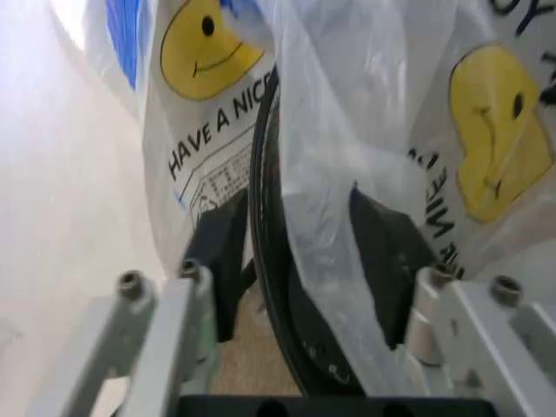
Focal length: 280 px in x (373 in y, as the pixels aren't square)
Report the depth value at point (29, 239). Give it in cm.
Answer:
Depth: 29.8 cm.
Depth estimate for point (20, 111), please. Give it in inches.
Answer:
Maybe 10.0 in.
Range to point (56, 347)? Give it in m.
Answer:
0.366 m or so.
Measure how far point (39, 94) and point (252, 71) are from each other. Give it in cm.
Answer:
I get 21.7 cm.
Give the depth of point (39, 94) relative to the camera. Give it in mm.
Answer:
Looks like 258 mm.
